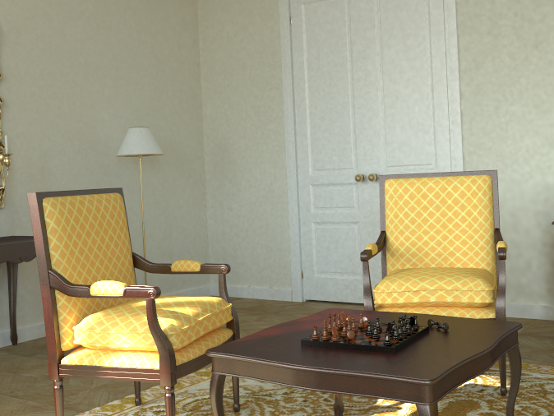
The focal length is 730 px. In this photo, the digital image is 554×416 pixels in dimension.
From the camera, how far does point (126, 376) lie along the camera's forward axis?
292 centimetres

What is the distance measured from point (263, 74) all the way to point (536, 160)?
2542mm

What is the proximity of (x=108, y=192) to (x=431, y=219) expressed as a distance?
177cm

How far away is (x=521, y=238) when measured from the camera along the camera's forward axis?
528 centimetres

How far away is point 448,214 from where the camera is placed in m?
4.05

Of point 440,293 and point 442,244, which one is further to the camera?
point 442,244

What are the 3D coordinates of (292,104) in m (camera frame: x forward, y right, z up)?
(6.34, 0.13, 0.91)

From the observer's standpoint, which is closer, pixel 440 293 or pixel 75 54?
pixel 440 293

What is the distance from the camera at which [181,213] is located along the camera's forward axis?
6.71 meters

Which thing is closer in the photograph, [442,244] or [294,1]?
[442,244]

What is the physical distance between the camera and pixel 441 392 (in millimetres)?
2232

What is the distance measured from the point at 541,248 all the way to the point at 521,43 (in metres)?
1.48

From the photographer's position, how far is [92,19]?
19.3 ft

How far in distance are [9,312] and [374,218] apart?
9.39ft

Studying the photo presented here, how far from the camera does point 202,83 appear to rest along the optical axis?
6941mm

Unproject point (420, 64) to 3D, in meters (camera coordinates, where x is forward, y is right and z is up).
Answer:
(5.65, 1.12, 1.12)

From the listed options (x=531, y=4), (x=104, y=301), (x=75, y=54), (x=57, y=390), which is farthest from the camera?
(x=75, y=54)

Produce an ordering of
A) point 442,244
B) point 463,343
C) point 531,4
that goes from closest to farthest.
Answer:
point 463,343
point 442,244
point 531,4

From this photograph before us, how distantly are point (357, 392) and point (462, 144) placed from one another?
3536mm

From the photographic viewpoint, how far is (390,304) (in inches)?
144

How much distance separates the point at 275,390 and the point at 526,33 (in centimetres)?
314

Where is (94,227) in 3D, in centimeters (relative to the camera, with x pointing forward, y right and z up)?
(332, -83, -9)

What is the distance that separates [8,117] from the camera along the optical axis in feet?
17.2
